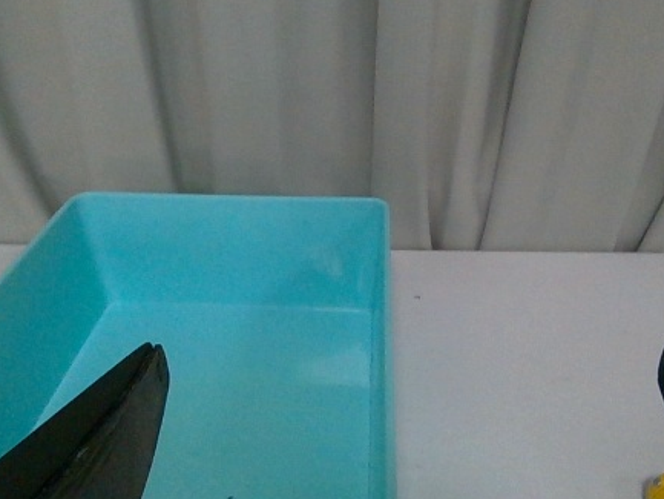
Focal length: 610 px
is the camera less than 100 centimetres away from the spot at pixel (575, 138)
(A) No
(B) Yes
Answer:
B
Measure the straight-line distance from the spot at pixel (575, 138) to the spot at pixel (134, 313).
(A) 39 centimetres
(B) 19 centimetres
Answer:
A
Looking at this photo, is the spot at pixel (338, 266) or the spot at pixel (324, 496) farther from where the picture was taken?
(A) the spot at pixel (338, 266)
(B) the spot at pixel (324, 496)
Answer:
A
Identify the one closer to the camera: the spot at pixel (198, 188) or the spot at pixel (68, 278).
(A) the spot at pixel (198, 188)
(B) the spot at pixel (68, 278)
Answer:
B
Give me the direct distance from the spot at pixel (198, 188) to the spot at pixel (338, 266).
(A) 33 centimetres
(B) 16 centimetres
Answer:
B
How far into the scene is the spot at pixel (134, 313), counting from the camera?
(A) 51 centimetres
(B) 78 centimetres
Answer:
A
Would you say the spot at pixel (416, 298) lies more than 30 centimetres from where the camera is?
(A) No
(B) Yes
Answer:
B
